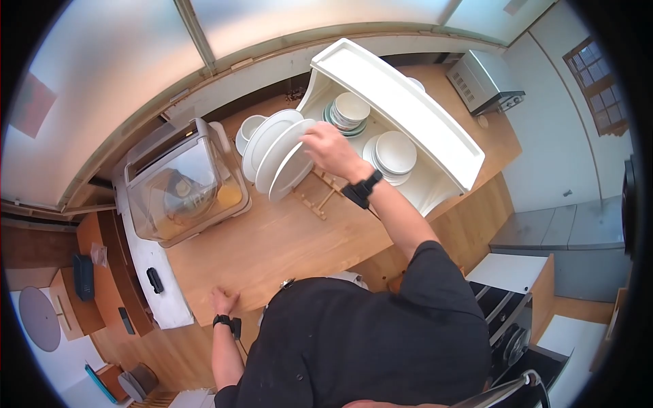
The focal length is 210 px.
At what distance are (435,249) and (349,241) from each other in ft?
1.30

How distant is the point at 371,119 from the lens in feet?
2.45

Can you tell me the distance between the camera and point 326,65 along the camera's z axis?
1.577 ft

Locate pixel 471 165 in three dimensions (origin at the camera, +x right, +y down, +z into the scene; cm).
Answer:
(43.5, -11.9, 47.6)

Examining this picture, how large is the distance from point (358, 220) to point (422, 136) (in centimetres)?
35.7

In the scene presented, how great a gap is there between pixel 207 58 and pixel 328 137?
0.38 metres

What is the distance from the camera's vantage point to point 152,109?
0.39m

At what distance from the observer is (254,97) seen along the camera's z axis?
688mm

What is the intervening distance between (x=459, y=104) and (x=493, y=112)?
35.0 cm

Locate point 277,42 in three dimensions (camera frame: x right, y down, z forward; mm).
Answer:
(-115, -447, 432)

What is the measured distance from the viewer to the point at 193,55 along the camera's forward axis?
0.43m

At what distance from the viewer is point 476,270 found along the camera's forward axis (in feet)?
4.60

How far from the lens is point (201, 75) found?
1.329 ft

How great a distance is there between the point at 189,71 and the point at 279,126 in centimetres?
35.8

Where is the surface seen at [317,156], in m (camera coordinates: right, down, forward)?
(-0.005, -0.105, 0.434)

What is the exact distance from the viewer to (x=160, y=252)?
25.69 inches

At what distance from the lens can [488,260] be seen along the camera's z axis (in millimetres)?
1490

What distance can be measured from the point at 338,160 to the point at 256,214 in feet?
1.28
